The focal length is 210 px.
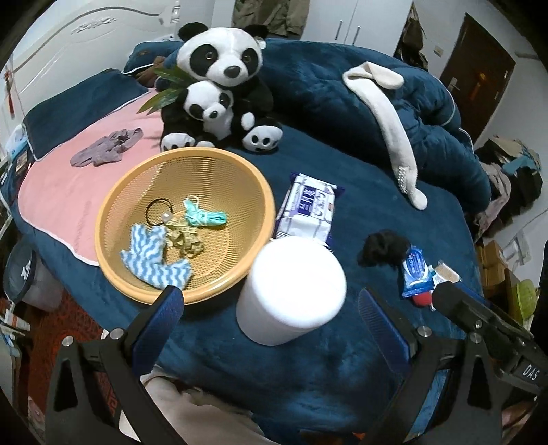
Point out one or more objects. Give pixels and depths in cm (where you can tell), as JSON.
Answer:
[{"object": "plush panda", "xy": [218, 92], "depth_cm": 38.2}, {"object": "teal tie", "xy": [203, 215]}, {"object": "blue-and-white striped cloth", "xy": [154, 256], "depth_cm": 27.7}, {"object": "orange mesh basket", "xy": [240, 171]}, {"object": "black hair band", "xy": [157, 212]}, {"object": "blue bed", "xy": [342, 212], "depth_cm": 45.3}]

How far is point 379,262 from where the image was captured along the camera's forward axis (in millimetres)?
382

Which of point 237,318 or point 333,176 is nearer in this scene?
point 237,318

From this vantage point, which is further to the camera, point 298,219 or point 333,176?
point 333,176

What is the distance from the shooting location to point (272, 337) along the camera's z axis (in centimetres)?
21.8

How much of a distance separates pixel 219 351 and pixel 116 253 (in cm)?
20.7

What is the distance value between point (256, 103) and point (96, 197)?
17.87 inches

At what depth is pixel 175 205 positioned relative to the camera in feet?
1.208

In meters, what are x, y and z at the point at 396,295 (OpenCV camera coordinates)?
(0.236, 0.129, 0.341)

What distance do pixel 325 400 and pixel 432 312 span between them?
0.927ft

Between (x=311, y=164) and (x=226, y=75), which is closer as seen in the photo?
(x=226, y=75)

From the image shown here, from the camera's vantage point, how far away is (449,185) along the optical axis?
606mm

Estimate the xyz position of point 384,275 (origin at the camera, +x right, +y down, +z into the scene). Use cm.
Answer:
(21.8, 9.2, 36.6)

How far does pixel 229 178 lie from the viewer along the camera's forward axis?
0.352 meters

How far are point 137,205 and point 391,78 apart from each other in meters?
0.743

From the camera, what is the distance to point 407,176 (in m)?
0.511

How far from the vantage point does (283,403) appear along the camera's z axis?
0.222 meters

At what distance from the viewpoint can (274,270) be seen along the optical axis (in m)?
0.188
